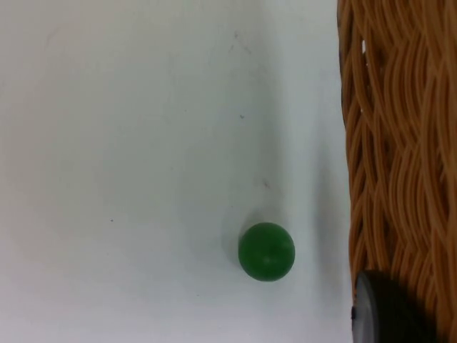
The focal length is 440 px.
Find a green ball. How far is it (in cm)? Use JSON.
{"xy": [265, 246], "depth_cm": 32.4}
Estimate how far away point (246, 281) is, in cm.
34.4
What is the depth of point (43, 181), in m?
0.291
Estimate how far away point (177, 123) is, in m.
0.338
